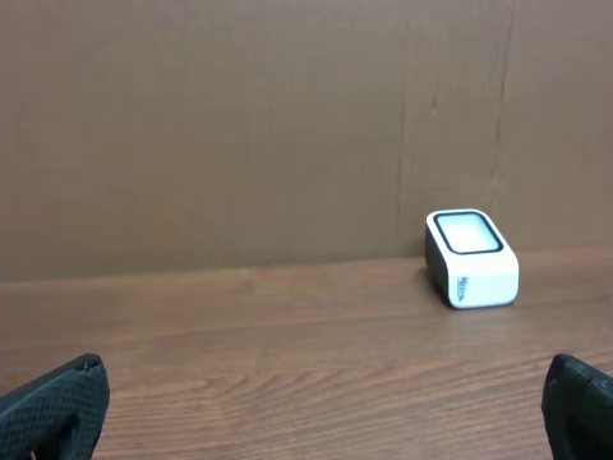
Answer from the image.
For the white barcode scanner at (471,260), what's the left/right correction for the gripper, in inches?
right: 7.2 inches
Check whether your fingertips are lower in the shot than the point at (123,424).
no
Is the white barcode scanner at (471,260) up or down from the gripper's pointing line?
down
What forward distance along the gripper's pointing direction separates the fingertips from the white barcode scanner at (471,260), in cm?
approximately 36.2 centimetres
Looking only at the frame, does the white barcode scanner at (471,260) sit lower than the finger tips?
no
